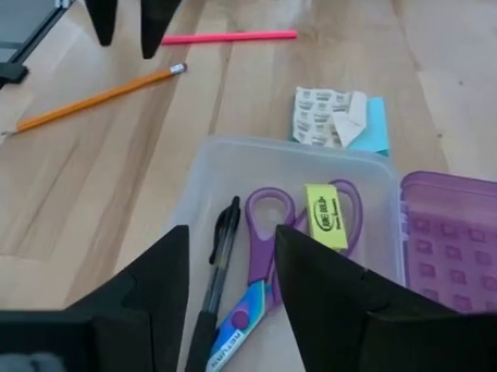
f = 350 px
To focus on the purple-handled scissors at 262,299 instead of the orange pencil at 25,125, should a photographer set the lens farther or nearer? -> nearer
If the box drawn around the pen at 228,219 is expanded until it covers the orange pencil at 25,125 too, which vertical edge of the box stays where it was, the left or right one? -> right
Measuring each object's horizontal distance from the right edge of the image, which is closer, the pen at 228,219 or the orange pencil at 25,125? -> the pen
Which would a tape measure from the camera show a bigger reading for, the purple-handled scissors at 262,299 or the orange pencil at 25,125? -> the orange pencil
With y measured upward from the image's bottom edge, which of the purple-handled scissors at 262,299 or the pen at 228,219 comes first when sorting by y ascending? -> the purple-handled scissors
